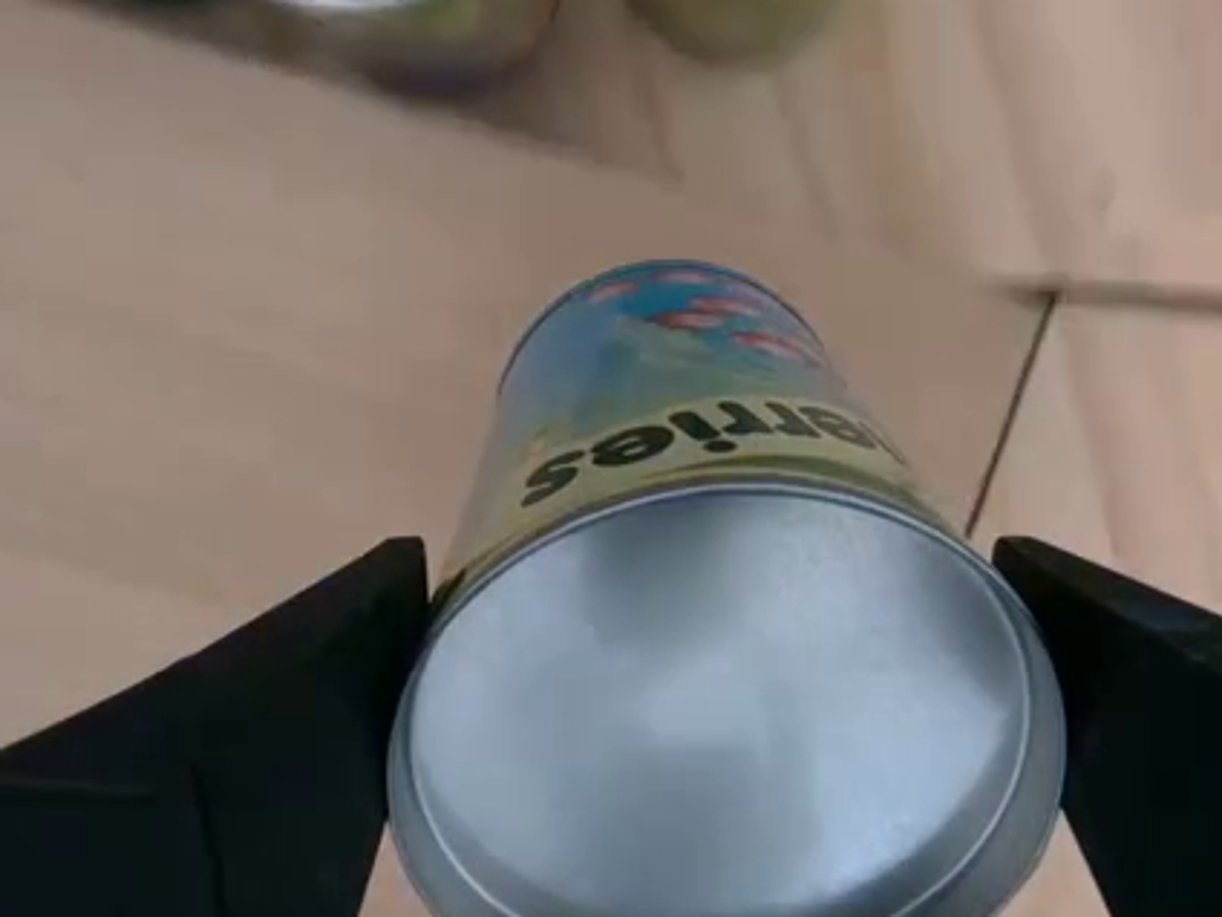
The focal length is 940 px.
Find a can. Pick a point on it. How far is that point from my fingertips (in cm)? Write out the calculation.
Where the fingertips would meet: at (723, 569), depth ≈ 10.9 cm
Can: at (733, 710), depth ≈ 9.5 cm
Forward = object depth - fingertip depth = 9.5 - 10.9 = -1.4 cm
Right of the fingertips ≈ 0.0 cm
Down from the fingertips ≈ 1.2 cm
Total distance = √(forward² + right² + down²) = √((-1.4)² + 0.0² + 1.2²) = 1.8 cm
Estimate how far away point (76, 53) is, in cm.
20.7
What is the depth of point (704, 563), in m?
0.092
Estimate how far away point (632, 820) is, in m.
0.097
